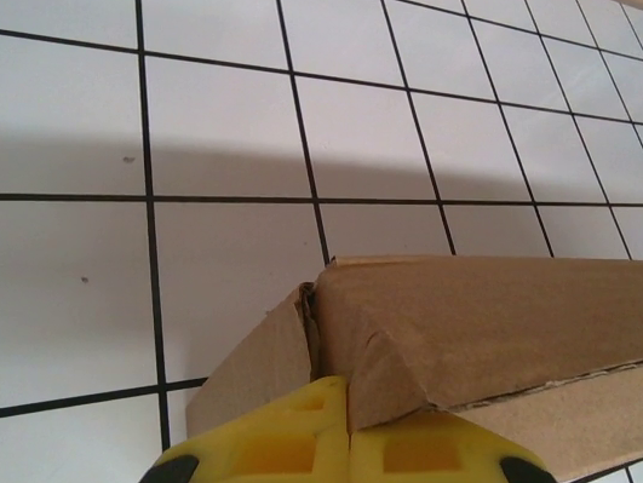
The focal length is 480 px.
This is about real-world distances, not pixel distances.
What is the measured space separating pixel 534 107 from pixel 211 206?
330mm

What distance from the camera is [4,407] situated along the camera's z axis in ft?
0.674

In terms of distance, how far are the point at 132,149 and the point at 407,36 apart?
10.08 inches

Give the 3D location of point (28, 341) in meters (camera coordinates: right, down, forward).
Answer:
(-0.131, 0.045, 0.217)

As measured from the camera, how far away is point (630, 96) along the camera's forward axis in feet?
1.727

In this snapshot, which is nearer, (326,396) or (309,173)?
(326,396)

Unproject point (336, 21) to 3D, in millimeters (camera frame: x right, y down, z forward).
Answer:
(12, -175, 375)

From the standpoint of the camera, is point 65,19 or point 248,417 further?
point 65,19

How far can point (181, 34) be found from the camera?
0.311 meters

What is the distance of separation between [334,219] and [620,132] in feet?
1.216

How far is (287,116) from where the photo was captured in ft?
1.052

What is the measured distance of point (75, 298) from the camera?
0.231m

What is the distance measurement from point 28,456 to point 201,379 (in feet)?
0.249

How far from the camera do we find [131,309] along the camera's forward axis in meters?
0.239

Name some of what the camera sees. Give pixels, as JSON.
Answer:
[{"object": "box", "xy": [532, 314]}]

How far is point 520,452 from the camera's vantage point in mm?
65

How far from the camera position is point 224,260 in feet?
0.878

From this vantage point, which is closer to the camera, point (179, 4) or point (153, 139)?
point (153, 139)
